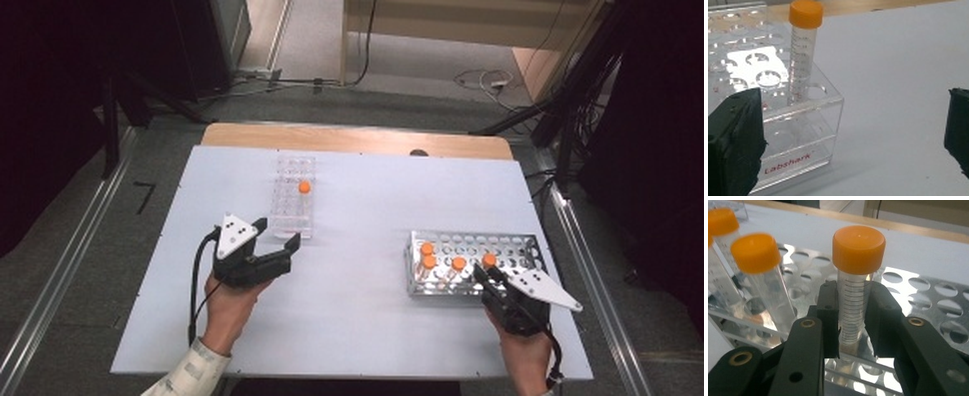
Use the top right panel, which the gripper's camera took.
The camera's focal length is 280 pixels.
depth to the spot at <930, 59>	0.39 metres
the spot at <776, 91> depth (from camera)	0.19 metres
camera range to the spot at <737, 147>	0.07 metres
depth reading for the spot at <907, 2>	0.58 metres
